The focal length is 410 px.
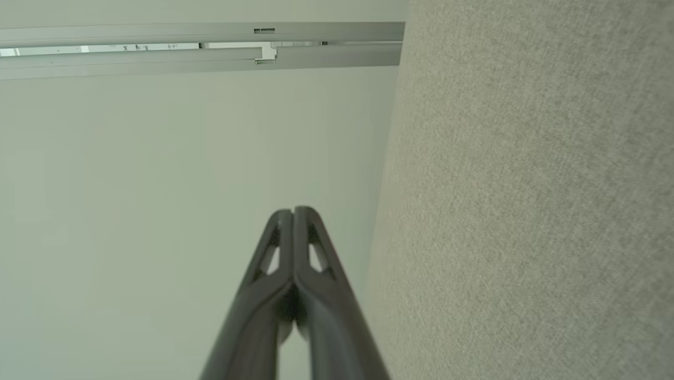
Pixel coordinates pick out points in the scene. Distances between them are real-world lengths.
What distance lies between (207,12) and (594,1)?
0.513m

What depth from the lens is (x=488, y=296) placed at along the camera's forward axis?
9.65 inches

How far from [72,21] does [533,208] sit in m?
0.615

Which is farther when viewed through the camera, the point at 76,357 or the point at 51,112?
the point at 76,357

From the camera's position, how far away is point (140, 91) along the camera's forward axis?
23.15 inches

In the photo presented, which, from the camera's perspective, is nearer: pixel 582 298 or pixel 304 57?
pixel 582 298

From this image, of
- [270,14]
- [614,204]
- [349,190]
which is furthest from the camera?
[349,190]

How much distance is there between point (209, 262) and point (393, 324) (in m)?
0.470

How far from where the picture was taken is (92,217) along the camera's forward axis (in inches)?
26.84

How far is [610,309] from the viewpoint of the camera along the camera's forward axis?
6.61 inches

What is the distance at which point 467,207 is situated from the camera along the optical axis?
263mm

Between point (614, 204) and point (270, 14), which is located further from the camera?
point (270, 14)

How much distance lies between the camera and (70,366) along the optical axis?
0.865 m

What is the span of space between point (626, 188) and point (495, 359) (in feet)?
0.416

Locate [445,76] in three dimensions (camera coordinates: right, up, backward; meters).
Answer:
(0.072, 0.076, -0.287)

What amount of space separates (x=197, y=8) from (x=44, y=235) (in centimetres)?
50.2

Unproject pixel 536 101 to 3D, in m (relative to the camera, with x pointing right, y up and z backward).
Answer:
(0.091, 0.041, -0.201)

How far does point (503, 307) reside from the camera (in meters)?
0.232

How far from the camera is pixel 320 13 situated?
59.0 centimetres

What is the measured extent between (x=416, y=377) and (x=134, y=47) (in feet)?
1.813

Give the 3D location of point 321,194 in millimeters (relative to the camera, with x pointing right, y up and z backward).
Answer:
(-29, -9, -747)

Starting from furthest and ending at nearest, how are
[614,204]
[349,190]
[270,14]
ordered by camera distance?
[349,190], [270,14], [614,204]

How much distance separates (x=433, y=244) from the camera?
31.4cm
